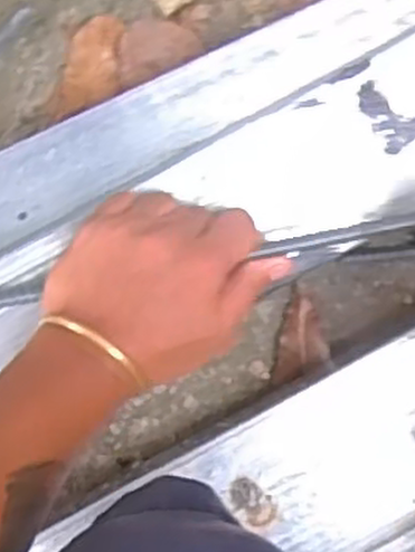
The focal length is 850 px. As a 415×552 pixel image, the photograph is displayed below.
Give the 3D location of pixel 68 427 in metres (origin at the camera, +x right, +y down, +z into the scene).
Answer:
(-0.069, 0.075, 0.421)

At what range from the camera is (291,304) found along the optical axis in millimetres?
615

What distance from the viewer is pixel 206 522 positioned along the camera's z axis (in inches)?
13.47

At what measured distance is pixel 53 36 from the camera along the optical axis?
628 millimetres

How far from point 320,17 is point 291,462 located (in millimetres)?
300

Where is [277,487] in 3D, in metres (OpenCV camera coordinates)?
(0.047, 0.141, 0.567)

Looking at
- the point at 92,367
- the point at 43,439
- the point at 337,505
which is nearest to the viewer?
the point at 43,439

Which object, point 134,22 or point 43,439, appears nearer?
point 43,439

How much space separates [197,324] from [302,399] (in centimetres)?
14.1

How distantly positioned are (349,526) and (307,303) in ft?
0.512

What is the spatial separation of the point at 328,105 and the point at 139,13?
0.525ft

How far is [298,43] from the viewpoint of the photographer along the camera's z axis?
1.894 ft

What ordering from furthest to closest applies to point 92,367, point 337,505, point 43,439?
point 337,505 > point 92,367 > point 43,439

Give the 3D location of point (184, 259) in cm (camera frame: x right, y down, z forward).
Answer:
(-1.3, -0.9, 46.0)

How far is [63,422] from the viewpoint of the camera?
420 millimetres

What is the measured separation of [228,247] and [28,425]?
0.149 metres

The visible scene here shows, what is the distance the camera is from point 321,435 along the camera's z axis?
22.70 inches

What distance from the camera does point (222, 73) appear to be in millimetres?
577

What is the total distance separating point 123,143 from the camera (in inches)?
22.59

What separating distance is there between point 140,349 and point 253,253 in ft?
0.277

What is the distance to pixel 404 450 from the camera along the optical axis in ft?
1.892

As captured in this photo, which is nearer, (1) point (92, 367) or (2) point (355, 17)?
(1) point (92, 367)
